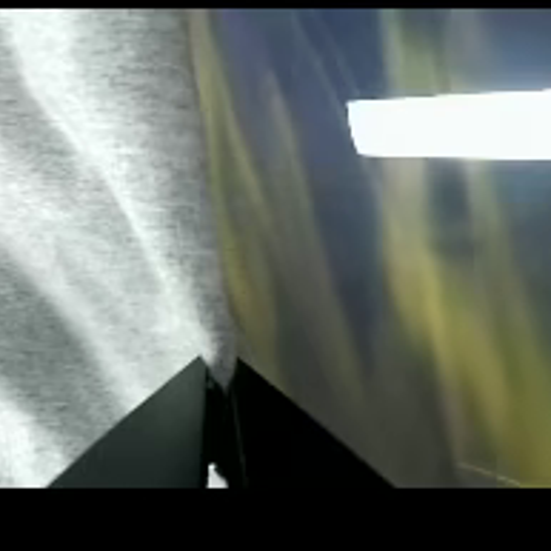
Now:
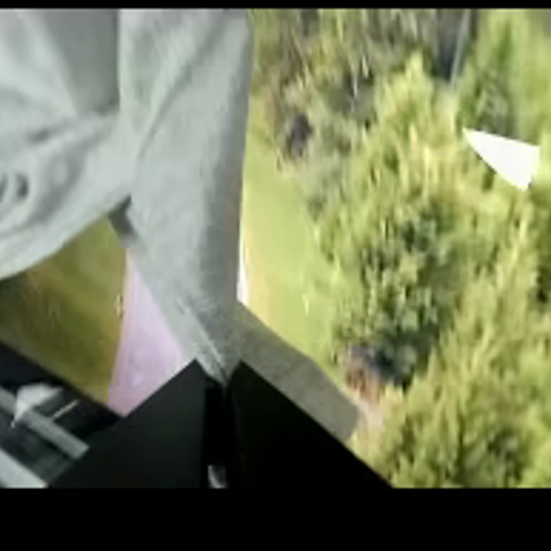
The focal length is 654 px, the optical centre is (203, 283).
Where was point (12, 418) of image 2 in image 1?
out of view
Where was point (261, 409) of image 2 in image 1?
on the gripper
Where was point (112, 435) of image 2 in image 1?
on the gripper
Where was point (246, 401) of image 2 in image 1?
on the gripper
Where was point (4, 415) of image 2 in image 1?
out of view
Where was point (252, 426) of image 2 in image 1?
on the gripper
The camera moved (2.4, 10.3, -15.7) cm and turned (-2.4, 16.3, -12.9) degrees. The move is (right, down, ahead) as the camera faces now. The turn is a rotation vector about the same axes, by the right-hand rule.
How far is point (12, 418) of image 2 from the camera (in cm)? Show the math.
Match in image 1: out of view, so can't triangulate
Depth: about 47.7 cm
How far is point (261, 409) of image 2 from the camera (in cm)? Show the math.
Match in image 1: it moves with the camera, so can't triangulate
Depth: about 12.4 cm
